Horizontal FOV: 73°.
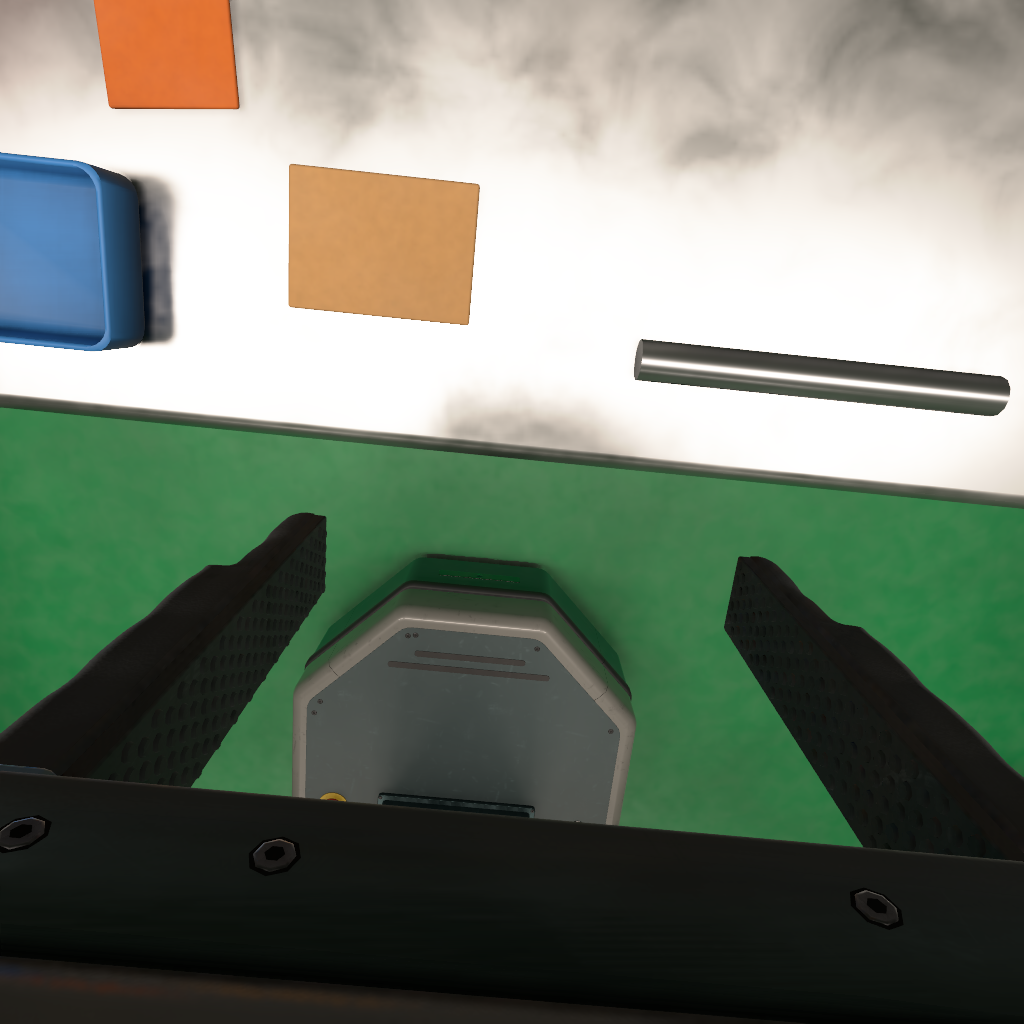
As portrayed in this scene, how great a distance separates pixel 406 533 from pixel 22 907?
122.8cm

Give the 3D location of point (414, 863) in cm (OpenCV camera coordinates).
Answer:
(-0.9, 3.4, 6.7)

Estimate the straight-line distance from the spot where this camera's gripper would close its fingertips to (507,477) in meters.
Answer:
1.041

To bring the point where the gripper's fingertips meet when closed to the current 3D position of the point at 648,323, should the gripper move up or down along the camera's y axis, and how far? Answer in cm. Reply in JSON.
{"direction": "up", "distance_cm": 11.2}

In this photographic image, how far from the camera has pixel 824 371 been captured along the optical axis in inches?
13.18

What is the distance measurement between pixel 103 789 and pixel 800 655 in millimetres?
138

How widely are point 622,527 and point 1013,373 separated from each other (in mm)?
925

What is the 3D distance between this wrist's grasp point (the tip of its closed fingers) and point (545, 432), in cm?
16.7

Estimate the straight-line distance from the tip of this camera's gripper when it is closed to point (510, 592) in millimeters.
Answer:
932

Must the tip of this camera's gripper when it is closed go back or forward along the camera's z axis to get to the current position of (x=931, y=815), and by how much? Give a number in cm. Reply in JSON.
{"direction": "back", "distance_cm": 9.9}

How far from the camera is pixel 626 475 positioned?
124.3 centimetres

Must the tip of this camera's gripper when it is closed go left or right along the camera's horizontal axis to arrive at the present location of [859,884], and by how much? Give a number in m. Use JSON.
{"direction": "right", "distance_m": 0.030}

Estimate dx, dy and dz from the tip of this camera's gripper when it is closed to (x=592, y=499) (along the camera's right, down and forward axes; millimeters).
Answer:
(140, -41, 1049)

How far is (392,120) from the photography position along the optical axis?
1.055 feet

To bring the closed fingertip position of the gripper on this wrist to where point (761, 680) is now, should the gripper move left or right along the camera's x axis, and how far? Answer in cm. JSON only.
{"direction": "right", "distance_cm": 5.9}

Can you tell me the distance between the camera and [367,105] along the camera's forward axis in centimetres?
32.0

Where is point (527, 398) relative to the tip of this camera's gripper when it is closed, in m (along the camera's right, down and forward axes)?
(0.003, -0.077, 0.151)

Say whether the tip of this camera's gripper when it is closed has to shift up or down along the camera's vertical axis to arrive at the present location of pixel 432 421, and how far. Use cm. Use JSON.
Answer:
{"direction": "up", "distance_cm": 6.5}

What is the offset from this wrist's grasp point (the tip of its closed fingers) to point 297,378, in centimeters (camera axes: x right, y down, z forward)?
(-11.5, -8.7, 14.9)

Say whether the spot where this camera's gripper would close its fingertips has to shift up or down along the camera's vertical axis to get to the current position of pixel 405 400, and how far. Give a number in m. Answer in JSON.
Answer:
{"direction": "up", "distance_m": 0.076}
